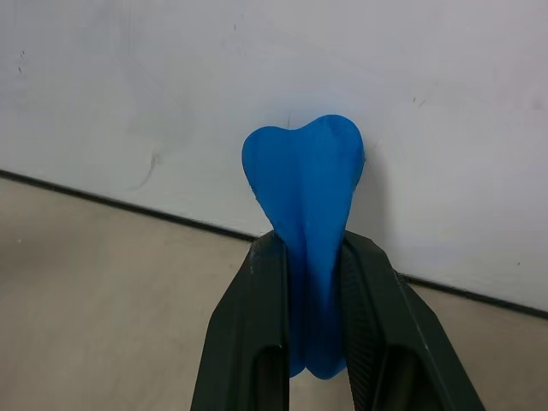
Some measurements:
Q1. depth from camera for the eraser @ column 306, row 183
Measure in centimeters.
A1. 8.8 centimeters.

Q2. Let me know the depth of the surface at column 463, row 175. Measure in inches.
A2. 4.0 inches.

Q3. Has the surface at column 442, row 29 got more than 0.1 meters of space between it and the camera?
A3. No.

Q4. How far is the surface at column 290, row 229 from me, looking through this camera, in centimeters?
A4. 8.6 centimeters.

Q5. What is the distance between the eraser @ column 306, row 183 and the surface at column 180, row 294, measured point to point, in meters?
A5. 0.077 meters.

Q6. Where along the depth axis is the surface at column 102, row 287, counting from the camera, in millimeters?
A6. 134 millimeters.

